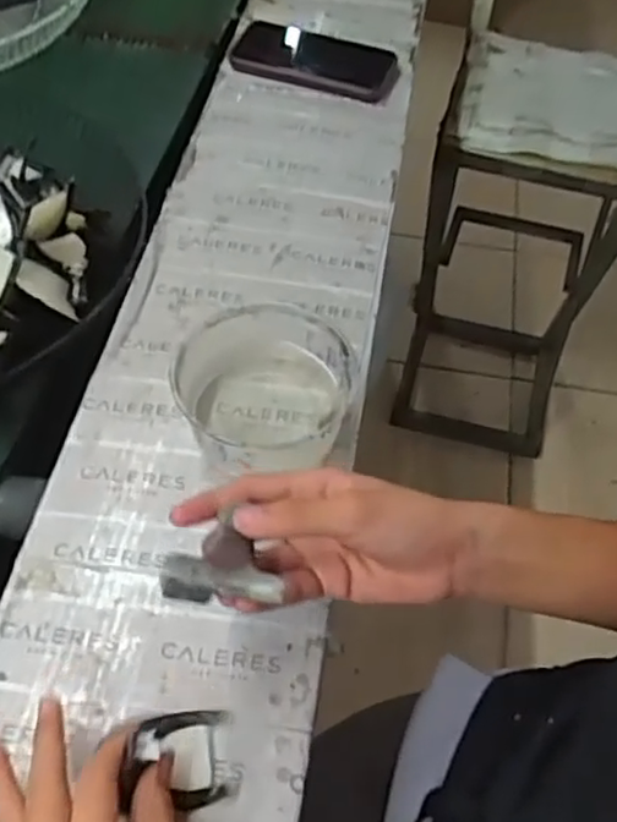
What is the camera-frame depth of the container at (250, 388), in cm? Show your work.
Opposite edges: (171, 388), (352, 388)
Physical span across the view ≈ 12.1 cm
Span in the image = 352 − 171 = 181 px
Focal length ≈ 800 px
Distance from the camera = focal length × physical span ÷ span in the image = 800 × 12.1 ÷ 181 = 53.5 cm
